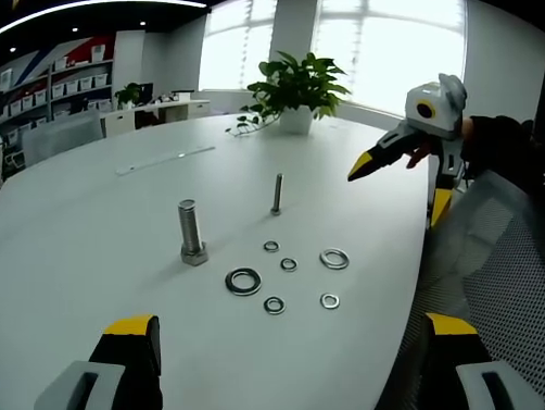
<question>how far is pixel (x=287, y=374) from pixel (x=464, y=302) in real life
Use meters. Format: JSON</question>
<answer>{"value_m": 0.19}</answer>
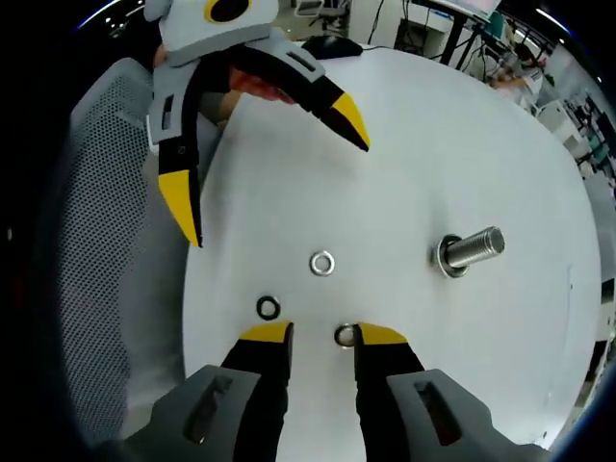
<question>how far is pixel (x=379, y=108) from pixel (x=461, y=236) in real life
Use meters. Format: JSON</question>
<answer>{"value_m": 0.17}</answer>
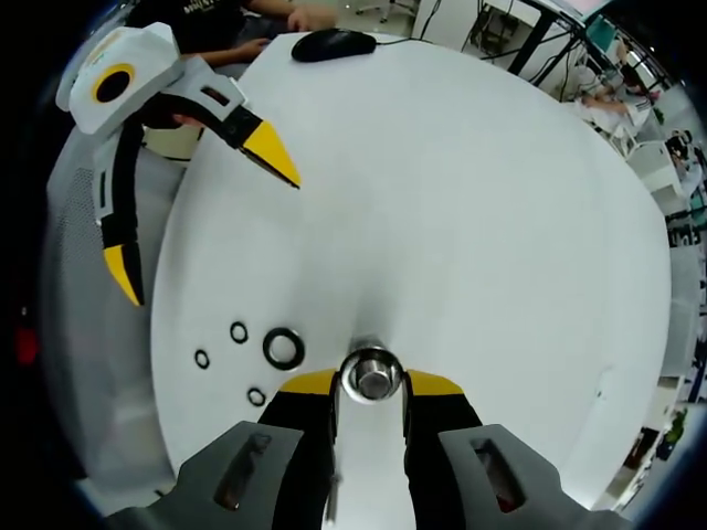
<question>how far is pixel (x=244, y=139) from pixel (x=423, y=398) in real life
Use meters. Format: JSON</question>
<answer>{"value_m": 0.17}</answer>
